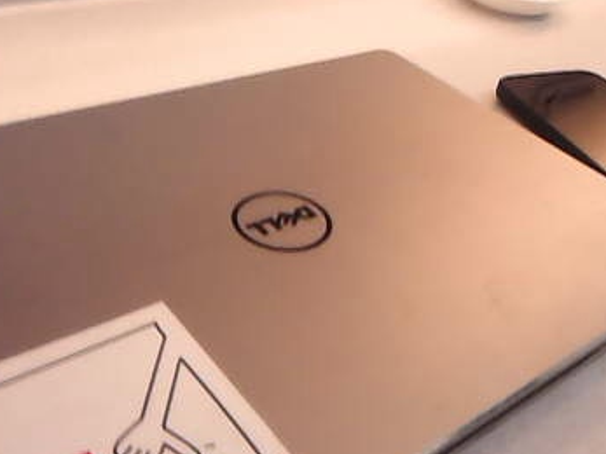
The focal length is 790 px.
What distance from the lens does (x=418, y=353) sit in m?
0.266

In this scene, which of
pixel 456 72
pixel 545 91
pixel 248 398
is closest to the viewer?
pixel 248 398

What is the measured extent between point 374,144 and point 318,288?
11.2 cm

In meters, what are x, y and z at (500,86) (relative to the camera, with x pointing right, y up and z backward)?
(0.120, 0.086, -0.477)

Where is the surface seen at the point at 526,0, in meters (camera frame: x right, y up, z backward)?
(0.168, 0.170, -0.585)

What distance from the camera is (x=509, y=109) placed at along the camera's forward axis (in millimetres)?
472

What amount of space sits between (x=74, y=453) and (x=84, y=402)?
1.8cm

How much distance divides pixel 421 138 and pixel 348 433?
0.617 ft

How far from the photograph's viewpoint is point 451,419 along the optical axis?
24.5 cm

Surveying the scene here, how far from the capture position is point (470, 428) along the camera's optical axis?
0.807 ft

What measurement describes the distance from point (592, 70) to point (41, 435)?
44.8 cm

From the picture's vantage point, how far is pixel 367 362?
0.260 meters

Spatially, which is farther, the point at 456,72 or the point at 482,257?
the point at 456,72

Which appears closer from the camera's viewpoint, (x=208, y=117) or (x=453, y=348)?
(x=453, y=348)

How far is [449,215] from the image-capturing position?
1.096ft

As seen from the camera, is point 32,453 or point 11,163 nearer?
point 32,453

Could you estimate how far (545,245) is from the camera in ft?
1.068

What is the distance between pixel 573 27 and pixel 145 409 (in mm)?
494

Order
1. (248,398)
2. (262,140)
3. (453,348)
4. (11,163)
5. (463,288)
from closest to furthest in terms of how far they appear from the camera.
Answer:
(248,398) → (453,348) → (463,288) → (11,163) → (262,140)

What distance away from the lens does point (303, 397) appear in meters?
0.245

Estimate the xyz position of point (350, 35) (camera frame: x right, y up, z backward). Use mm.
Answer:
(32, 129, -531)

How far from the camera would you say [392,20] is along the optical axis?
22.23 inches

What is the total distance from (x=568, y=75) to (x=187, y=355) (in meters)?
0.348
